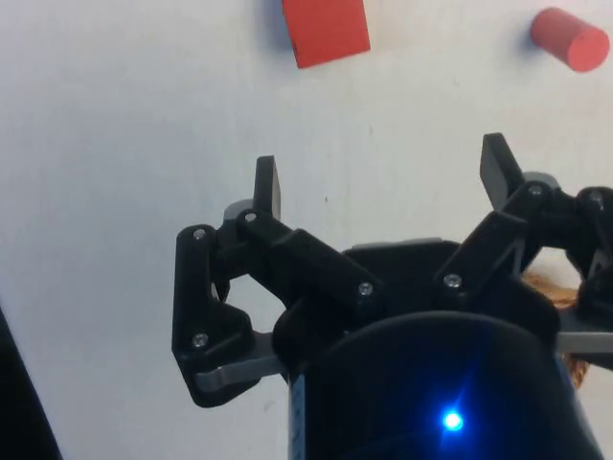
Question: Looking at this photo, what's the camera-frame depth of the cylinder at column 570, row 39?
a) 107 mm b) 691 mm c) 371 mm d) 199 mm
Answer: c

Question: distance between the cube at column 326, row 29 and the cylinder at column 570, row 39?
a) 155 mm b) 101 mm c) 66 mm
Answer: a

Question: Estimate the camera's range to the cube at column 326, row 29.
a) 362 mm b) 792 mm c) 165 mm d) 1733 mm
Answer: a

